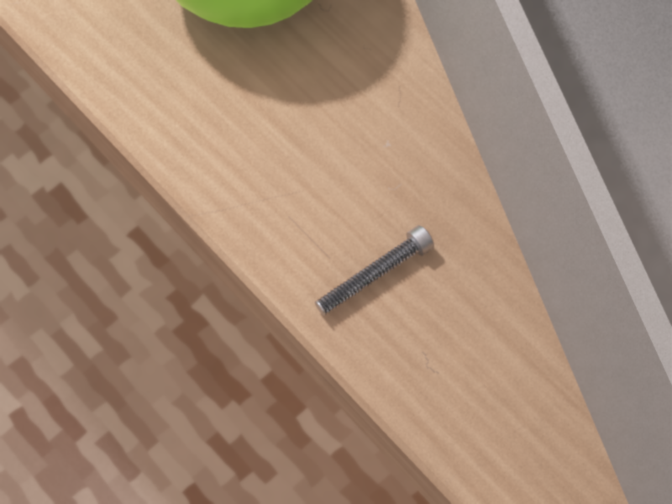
Could you check which is nearer to the camera, the point at (595, 95) or the point at (130, 263)?
the point at (595, 95)
Tell me the distance from the viewpoint to the bolt at (377, 269). Roughly is fine.
37 cm
Say the depth of the point at (590, 420). Roughly is fine.
36 cm
depth from camera for the point at (575, 380)
Roughly is fine.
36 cm
The point at (334, 129) closer than 22 cm to the lens?
no
Tell me how far into the scene the point at (568, 24) sits, measured from the camera. Roughly is fine.
42 cm
